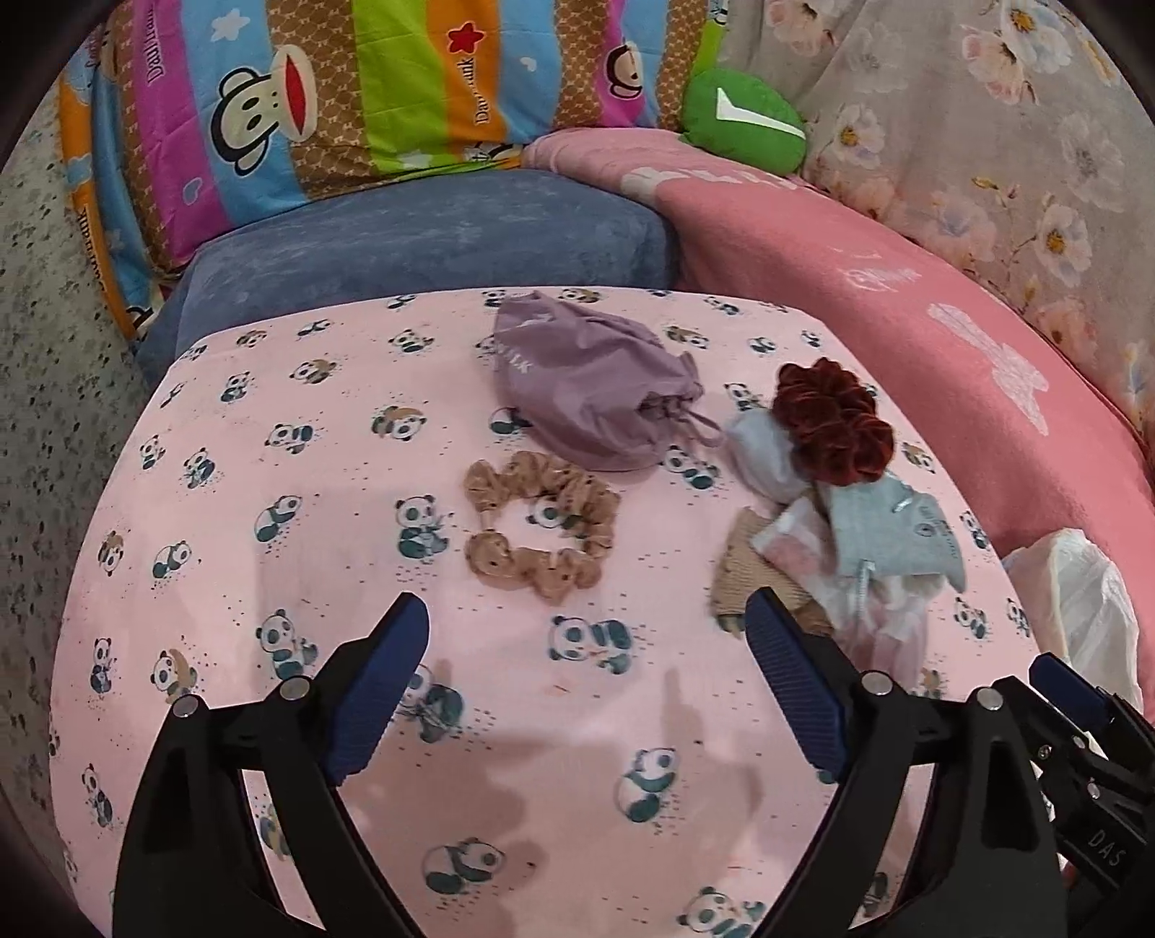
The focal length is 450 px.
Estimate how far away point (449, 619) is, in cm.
17.4
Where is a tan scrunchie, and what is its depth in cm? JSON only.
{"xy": [542, 526], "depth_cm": 20.9}
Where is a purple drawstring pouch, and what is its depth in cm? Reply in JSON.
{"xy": [585, 382], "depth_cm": 21.5}
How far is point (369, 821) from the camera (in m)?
0.113
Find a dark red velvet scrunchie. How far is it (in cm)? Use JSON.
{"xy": [829, 426], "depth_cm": 19.1}
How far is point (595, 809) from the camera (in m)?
0.131
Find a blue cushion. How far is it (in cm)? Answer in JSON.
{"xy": [432, 239], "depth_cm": 45.5}
